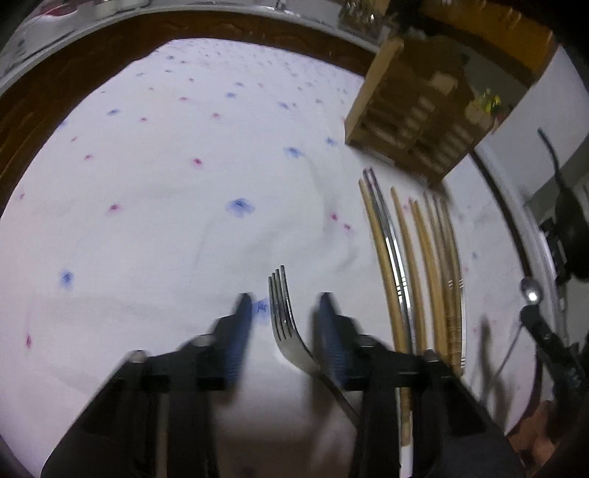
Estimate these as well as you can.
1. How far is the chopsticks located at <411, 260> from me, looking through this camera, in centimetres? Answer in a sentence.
The camera sees the chopsticks located at <411, 260> at a depth of 17.6 cm.
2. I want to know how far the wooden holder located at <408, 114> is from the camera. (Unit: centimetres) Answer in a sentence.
From where the picture was taken, the wooden holder located at <408, 114> is about 18.4 cm away.
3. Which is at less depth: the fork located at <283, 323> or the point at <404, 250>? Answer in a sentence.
Between the fork located at <283, 323> and the point at <404, 250>, the lens is nearest to the fork located at <283, 323>.
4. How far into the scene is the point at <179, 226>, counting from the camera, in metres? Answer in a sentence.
The z-distance from the camera to the point at <179, 226> is 0.134 m.
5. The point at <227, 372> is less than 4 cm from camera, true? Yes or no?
No
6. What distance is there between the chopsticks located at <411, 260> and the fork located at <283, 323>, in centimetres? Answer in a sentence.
In the real scene, the chopsticks located at <411, 260> and the fork located at <283, 323> are separated by 12.7 cm, point to point.
